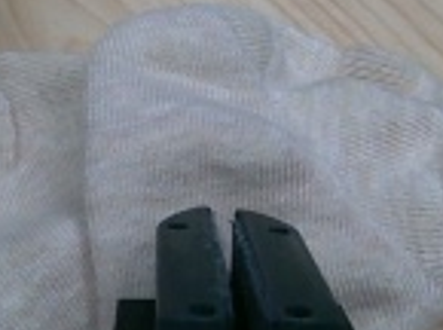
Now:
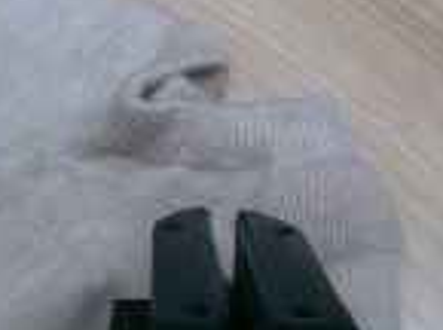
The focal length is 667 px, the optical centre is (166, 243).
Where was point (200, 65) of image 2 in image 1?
hidden
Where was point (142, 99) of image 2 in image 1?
hidden
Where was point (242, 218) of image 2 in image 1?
on the gripper
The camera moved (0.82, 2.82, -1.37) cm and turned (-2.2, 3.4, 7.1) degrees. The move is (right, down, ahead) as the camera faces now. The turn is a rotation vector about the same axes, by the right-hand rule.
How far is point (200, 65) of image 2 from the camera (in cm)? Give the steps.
Match in image 1: hidden, so can't triangulate
Depth ≈ 13.2 cm
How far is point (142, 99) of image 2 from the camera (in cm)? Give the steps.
Match in image 1: hidden, so can't triangulate
Depth ≈ 11.2 cm
